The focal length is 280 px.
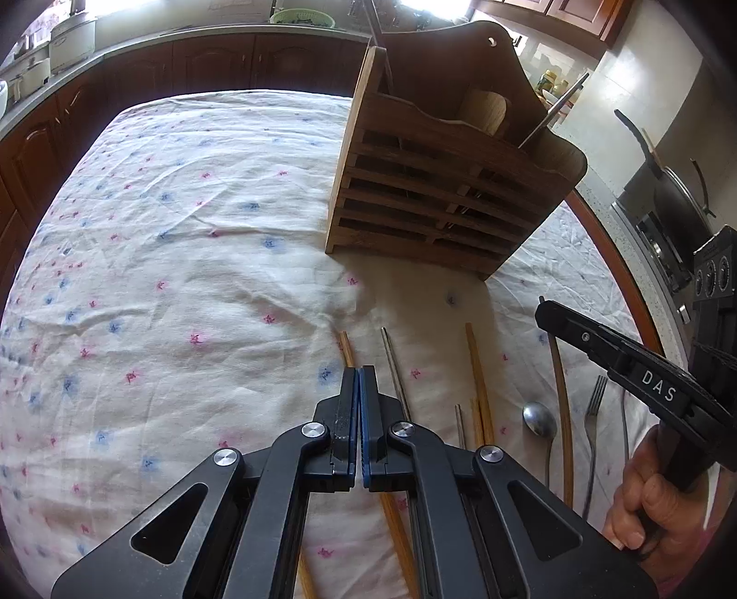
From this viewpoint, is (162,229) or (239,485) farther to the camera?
(162,229)

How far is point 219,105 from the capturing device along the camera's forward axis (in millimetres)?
285

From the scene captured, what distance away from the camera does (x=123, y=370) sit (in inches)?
4.67

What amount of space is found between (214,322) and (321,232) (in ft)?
0.328

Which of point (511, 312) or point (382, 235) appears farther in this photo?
point (511, 312)

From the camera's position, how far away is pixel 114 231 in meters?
0.159

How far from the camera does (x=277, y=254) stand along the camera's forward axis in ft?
0.608

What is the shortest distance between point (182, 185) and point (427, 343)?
234 mm

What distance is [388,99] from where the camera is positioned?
4.14 inches

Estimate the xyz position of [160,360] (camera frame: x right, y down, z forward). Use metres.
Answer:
(-0.108, 0.032, 0.130)

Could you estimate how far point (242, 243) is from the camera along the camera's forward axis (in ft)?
0.599

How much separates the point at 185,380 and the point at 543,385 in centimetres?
25.3

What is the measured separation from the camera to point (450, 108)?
15.2 cm

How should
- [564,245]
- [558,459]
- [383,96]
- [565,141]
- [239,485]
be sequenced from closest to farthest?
[239,485], [383,96], [565,141], [558,459], [564,245]

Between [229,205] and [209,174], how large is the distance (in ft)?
0.171

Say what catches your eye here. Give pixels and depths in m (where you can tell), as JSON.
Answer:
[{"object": "metal spoon", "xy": [539, 419], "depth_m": 0.167}, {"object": "metal chopstick", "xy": [394, 369], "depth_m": 0.164}, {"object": "wooden chopstick", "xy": [346, 347], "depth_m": 0.163}, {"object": "fork", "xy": [593, 406]}, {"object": "slanted metal utensil", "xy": [556, 110], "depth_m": 0.138}, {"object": "flowered cloth", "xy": [184, 257], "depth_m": 0.165}]

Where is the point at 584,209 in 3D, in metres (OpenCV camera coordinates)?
(0.487, -0.196, 0.433)

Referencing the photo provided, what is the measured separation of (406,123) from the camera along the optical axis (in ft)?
0.380
